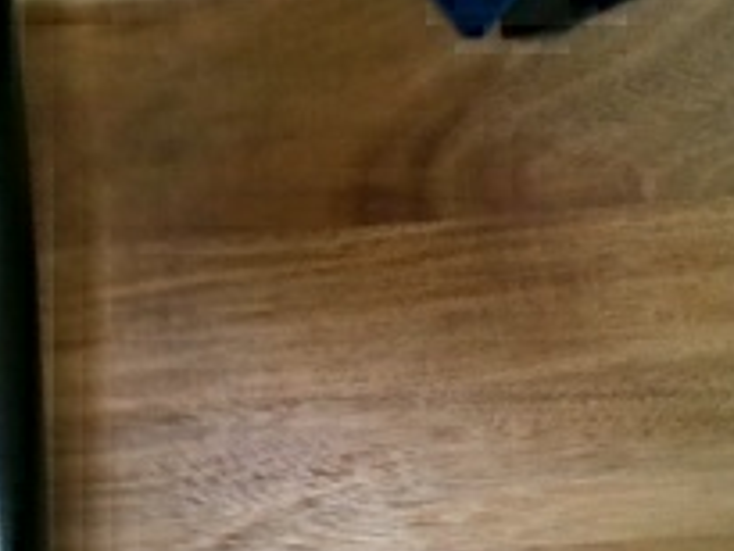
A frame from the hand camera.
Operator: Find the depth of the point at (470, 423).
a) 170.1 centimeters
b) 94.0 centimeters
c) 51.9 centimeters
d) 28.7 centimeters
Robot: d)
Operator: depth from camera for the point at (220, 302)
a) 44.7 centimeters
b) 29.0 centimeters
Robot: b)
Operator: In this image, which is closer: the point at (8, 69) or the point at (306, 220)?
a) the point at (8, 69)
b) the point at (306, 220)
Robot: a)
